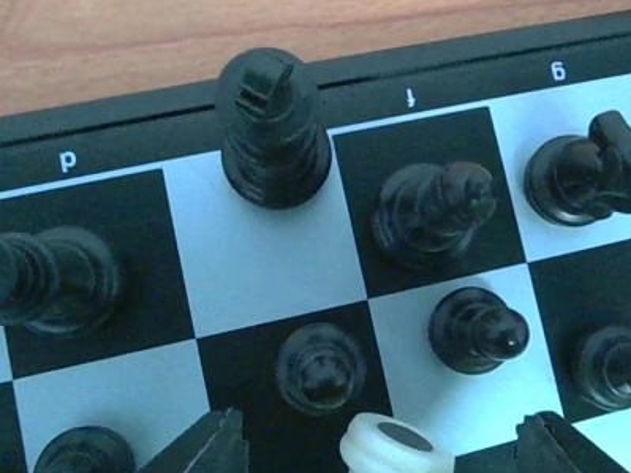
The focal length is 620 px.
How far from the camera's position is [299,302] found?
11.4cm

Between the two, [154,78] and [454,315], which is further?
[154,78]

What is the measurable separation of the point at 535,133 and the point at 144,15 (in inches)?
3.39

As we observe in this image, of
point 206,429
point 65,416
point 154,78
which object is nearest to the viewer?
point 206,429

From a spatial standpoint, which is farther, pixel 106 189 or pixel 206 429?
pixel 106 189

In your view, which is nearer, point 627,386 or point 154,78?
point 627,386

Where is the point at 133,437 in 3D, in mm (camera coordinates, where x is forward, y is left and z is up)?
(111, 31, -35)

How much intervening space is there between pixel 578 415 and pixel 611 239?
34 mm

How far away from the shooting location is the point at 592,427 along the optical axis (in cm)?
11.3

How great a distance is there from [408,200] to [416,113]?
0.88 inches

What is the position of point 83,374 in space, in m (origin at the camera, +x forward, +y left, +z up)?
(0.112, 0.040, -0.024)

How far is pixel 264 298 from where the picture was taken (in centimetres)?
11.4

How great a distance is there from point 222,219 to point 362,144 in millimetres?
30

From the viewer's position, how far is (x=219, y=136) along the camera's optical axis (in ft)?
0.382

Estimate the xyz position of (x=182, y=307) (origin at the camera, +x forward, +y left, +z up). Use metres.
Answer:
(0.113, 0.023, -0.013)

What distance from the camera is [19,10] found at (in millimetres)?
135

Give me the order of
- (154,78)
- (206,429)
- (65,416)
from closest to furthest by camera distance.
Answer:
(206,429), (65,416), (154,78)

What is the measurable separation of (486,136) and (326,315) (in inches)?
1.82

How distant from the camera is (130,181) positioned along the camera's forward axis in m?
0.115

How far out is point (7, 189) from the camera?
115mm

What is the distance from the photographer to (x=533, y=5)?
138 millimetres

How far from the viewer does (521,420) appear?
11.2 cm

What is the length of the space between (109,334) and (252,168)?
39 mm
